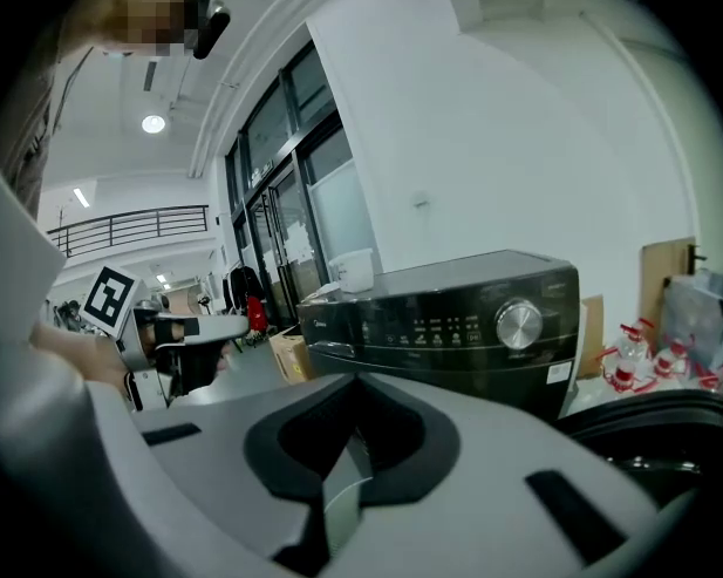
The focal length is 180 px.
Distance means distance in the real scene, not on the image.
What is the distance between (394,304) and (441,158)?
1.050 meters

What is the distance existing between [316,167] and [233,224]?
2.651 m

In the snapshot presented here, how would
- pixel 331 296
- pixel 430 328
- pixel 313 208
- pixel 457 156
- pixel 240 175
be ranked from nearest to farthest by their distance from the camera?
1. pixel 430 328
2. pixel 331 296
3. pixel 457 156
4. pixel 313 208
5. pixel 240 175

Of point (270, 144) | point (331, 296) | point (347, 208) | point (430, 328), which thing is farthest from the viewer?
point (270, 144)

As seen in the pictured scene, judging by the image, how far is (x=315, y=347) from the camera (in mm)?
449

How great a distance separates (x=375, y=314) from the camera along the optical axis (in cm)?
31.2

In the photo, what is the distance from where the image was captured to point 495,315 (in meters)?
0.208

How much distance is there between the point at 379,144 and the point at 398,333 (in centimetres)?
129.2

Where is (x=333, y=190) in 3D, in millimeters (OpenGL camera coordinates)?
(-300, 1064, -1745)

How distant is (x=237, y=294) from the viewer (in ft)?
8.487

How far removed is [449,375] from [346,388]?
24.6cm

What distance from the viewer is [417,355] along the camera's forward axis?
28.2 cm

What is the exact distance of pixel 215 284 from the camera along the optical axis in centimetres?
352.7

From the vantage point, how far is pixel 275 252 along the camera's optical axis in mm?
2498

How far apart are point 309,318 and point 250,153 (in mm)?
4114

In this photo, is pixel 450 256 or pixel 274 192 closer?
pixel 450 256

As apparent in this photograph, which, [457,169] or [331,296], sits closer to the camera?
[331,296]

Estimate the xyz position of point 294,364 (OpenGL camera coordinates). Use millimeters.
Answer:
(-492, -558, -1206)

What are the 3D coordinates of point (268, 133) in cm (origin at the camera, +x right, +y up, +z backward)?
(-154.7, 263.7, -217.6)

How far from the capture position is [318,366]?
46.8 centimetres

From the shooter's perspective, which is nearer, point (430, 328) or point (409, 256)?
point (430, 328)

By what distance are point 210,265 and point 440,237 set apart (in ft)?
18.309

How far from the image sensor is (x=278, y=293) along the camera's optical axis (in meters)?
2.790
